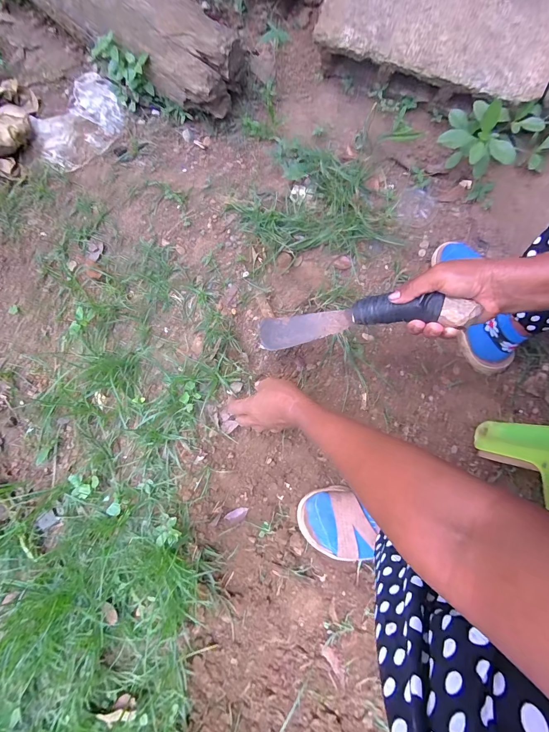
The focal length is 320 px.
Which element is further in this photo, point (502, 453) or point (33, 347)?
point (33, 347)

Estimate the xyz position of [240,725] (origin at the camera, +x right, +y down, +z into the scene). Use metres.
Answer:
(-0.052, 0.556, 0.488)

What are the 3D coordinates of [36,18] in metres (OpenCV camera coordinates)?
(-0.571, -0.833, 0.758)

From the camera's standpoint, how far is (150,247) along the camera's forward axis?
24.35 inches

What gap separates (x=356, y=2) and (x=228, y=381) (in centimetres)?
67.8

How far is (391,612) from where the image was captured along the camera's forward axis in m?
0.262

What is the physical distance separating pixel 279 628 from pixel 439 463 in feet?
1.455

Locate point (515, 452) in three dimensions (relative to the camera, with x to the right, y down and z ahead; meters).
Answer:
(0.366, 0.131, 0.480)

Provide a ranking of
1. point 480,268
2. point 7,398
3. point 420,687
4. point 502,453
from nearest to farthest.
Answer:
point 420,687, point 480,268, point 502,453, point 7,398

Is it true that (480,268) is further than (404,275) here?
No

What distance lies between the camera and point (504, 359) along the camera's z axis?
543 millimetres

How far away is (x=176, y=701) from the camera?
482mm

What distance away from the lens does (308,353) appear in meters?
0.588

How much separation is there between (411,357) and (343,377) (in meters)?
0.137

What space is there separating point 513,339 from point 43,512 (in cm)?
82.3

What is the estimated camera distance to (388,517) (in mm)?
227

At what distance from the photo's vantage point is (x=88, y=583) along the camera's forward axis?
48.6 cm

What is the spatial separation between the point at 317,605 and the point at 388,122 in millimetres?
903

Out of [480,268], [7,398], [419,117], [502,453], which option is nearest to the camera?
[480,268]

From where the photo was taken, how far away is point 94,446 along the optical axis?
1.744 feet

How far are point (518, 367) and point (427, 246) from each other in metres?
0.291

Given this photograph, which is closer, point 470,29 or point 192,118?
point 470,29

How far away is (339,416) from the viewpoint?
34.8 centimetres
